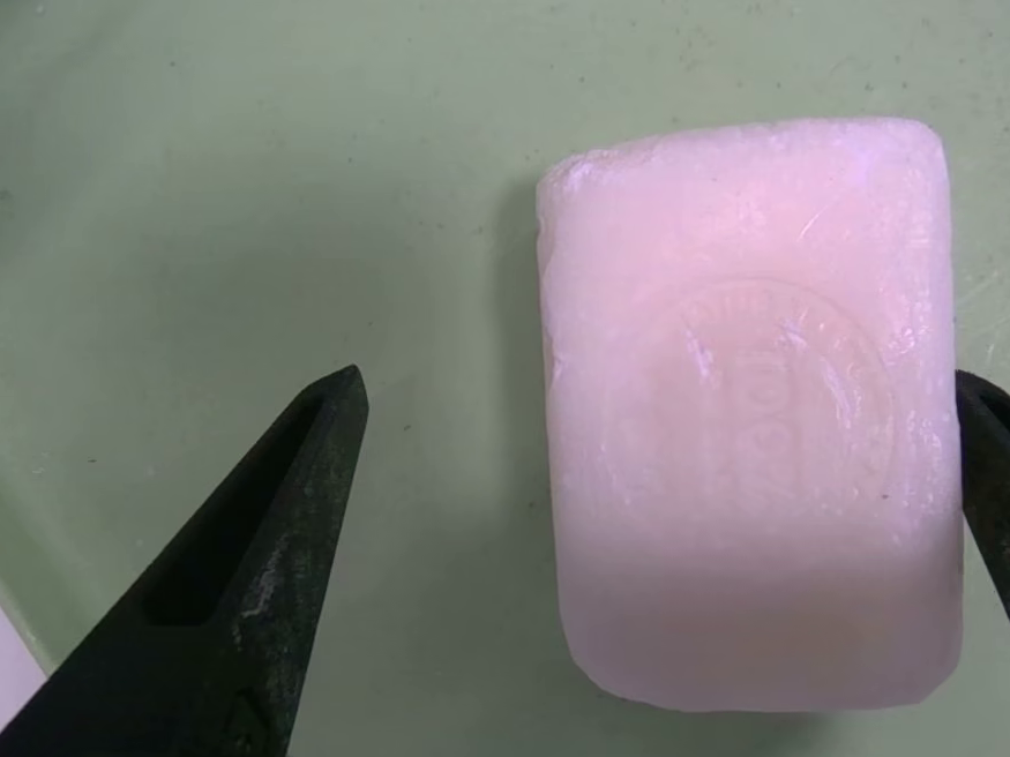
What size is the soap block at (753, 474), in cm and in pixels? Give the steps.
Actual span ≈ 8.2 cm
Edges: (739, 127), (763, 710)
Apparent span = √((763 - 739)² + (710 - 127)²) = 583 px
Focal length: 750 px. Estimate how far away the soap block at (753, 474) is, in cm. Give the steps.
Distance = focal length · actual span / apparent span = 750 · 8.2 / 583 = 10.5 cm
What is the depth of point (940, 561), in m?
0.102
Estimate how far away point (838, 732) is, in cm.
13.2
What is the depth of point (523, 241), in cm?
13.5
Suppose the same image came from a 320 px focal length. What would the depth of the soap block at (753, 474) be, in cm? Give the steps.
Distance = focal length · actual span / apparent span = 320 · 8.2 / 583 = 4.5 cm
